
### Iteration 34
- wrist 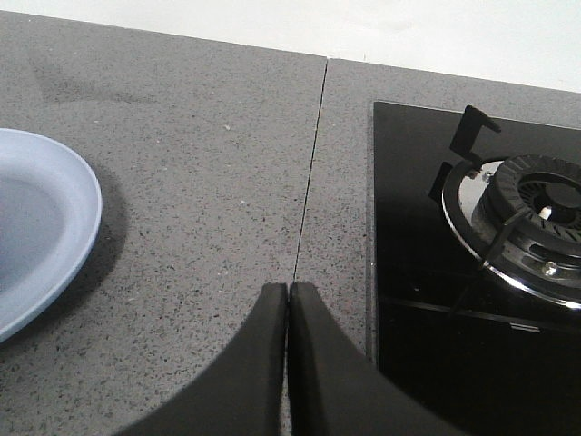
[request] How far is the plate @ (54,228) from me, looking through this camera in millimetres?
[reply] About 329 millimetres
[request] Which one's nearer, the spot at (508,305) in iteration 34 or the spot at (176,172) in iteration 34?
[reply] The spot at (508,305) in iteration 34
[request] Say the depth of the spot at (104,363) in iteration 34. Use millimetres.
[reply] About 265 millimetres

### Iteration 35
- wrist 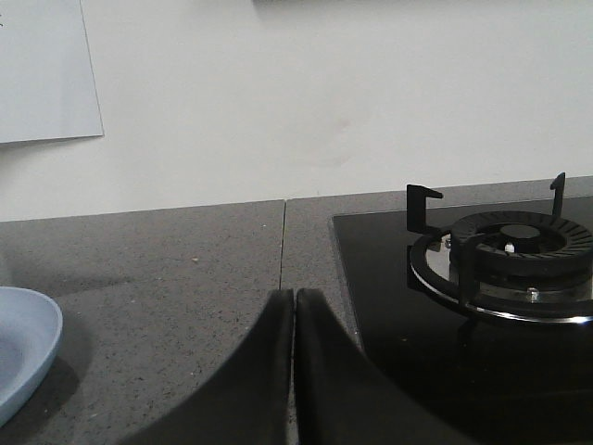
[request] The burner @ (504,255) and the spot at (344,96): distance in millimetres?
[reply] About 332 millimetres
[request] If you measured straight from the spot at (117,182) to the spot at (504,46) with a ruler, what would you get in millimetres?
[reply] About 539 millimetres
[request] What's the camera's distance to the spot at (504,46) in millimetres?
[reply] About 580 millimetres
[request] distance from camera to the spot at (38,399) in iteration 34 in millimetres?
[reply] About 247 millimetres
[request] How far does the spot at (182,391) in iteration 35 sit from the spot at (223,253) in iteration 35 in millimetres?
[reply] About 212 millimetres
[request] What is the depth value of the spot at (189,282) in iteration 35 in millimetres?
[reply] About 426 millimetres
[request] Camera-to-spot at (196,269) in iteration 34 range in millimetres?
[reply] About 321 millimetres
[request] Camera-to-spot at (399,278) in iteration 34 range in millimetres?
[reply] About 324 millimetres
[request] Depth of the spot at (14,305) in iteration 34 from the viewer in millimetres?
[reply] About 274 millimetres
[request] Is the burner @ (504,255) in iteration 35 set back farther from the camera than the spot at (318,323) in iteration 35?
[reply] Yes
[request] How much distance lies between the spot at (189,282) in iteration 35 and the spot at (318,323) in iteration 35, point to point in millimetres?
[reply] About 349 millimetres
